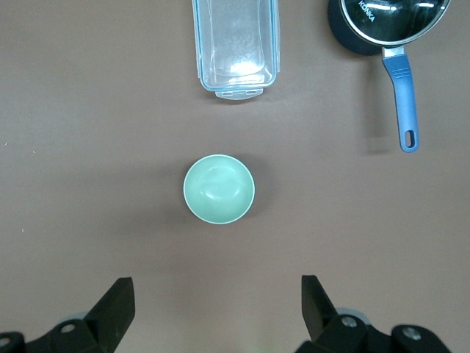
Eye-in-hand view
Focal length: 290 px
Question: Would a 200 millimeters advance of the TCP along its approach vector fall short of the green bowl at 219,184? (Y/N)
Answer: Y

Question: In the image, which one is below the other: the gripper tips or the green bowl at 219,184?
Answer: the gripper tips

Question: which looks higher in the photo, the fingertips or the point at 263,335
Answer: the fingertips

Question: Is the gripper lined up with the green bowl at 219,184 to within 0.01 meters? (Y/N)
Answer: N

